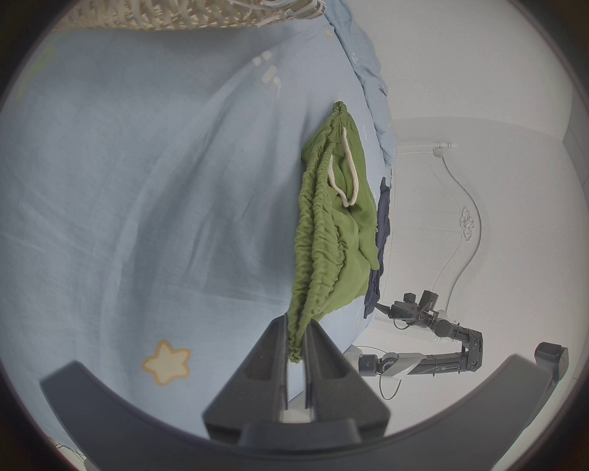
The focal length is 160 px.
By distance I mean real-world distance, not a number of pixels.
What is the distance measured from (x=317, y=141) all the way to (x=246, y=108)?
92 mm

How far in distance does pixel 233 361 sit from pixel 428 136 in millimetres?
1864

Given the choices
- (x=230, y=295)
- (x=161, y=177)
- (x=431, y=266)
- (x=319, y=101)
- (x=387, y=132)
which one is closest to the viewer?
(x=161, y=177)

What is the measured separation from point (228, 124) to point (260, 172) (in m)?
0.04

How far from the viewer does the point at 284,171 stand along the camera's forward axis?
148 millimetres

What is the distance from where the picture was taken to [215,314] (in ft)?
0.33

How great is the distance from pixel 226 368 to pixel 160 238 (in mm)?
119

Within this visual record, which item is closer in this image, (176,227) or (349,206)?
(176,227)

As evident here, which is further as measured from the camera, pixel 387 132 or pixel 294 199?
pixel 387 132

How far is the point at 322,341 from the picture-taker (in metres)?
0.07

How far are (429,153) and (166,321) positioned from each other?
1.60 meters

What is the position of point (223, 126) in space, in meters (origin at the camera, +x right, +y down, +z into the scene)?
(-0.049, -0.075, 0.091)

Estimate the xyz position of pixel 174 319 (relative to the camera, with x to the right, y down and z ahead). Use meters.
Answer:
(-0.074, 0.052, 0.077)

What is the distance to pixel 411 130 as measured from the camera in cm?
115.1

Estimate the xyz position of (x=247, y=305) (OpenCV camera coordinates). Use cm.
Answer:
(-3.9, 5.8, 12.4)

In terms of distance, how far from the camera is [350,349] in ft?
1.63

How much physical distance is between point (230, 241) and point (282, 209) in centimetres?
6.1

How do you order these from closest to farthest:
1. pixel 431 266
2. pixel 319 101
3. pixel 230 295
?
pixel 230 295 → pixel 319 101 → pixel 431 266

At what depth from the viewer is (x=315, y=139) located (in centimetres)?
16.9

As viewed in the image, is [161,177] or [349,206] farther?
[349,206]

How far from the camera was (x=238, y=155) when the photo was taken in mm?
106

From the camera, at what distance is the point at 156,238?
0.07 metres

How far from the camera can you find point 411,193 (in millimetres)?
962
